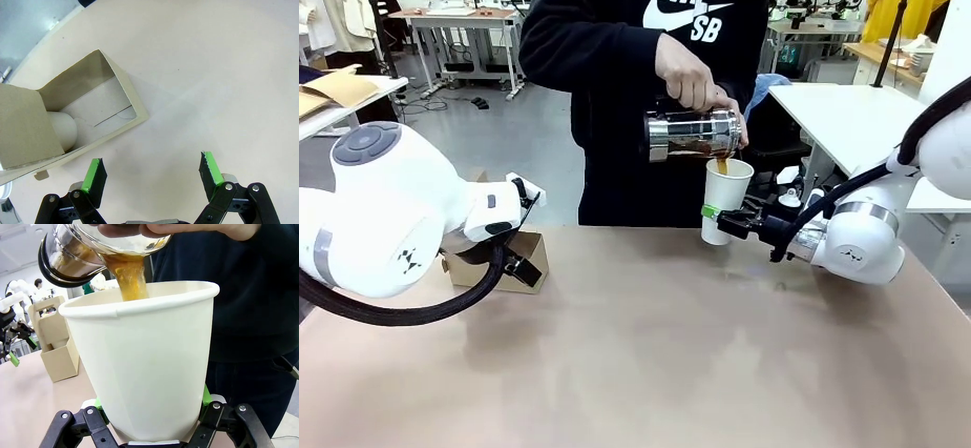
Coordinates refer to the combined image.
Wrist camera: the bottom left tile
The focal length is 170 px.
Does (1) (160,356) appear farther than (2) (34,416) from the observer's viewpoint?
No

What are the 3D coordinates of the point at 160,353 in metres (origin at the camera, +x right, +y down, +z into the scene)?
(0.005, 0.005, 0.067)

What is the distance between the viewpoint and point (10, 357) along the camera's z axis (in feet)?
1.076

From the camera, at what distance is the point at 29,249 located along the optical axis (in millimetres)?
3289

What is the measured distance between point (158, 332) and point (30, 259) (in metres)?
6.144

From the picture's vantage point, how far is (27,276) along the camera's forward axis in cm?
464.5

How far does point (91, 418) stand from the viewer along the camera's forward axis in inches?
3.59

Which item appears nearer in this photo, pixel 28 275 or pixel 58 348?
pixel 58 348

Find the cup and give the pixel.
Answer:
[142,359]

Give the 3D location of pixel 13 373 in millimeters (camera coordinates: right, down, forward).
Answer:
(-536, 131, 507)

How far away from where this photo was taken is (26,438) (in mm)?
225

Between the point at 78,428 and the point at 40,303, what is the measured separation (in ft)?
1.486

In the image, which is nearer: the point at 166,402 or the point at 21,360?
the point at 166,402

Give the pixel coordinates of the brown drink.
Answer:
(129, 276)

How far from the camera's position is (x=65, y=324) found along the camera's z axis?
1.592 feet

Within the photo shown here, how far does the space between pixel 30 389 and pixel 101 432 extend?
18.14 inches

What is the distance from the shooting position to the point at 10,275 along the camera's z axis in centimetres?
428.2

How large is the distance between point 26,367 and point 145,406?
2.235 ft

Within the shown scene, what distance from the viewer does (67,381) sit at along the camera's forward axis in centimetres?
42.4
